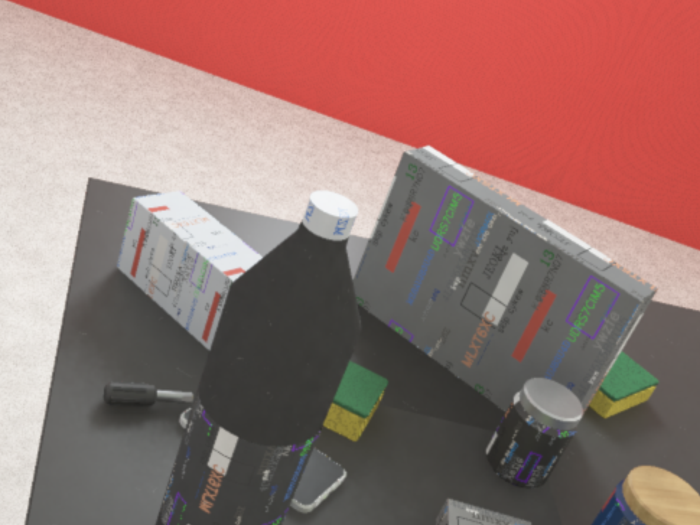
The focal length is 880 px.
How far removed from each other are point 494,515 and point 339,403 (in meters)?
0.174

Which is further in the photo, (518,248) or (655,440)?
(655,440)

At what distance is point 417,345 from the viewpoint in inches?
39.90

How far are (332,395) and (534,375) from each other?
415mm

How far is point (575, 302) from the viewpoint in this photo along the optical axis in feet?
2.898

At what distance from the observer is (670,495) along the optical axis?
2.430 feet

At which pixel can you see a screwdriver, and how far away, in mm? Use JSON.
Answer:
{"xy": [140, 394], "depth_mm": 775}

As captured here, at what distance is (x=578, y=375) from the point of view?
2.947 feet

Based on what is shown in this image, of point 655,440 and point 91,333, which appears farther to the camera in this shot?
point 655,440

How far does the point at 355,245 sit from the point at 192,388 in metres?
0.408

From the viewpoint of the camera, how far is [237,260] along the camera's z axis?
878 millimetres

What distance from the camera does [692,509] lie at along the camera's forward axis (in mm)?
733

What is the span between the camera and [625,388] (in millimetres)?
1026

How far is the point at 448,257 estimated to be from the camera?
96.3cm

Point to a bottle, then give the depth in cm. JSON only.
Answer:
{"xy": [260, 407], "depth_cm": 54.7}

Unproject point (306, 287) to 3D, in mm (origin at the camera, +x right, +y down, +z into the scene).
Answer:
(-25, 15, 524)

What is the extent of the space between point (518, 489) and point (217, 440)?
39.6cm

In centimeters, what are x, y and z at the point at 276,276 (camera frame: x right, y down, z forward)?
(-4.4, 0.8, 52.9)
